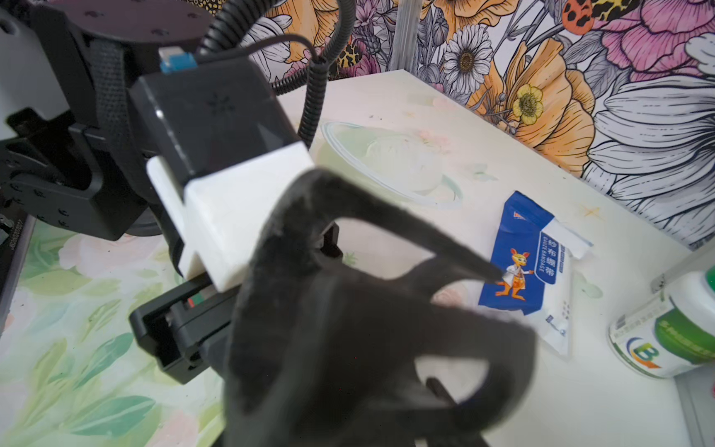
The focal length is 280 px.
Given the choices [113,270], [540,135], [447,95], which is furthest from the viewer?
[447,95]

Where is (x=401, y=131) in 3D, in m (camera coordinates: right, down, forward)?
(0.076, -0.150, 0.498)

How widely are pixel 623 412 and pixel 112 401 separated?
1.319 ft

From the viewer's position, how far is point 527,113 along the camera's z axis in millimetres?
520

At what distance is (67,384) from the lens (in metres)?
0.208

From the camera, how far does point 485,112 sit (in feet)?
1.937

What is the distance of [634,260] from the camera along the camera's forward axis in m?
0.334

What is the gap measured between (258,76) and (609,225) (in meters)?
0.460

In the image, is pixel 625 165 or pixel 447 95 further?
pixel 447 95

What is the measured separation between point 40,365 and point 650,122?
2.346 feet

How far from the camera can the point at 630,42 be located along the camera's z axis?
38.4cm

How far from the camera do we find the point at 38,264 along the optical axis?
276 mm

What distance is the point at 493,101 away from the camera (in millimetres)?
569

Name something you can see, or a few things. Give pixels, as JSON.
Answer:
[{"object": "clip", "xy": [345, 315]}]

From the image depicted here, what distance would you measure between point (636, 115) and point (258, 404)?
1.829ft

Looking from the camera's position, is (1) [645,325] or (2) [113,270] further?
(2) [113,270]

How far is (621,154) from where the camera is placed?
0.425m

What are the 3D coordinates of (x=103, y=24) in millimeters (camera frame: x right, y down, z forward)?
(-101, -74, 109)
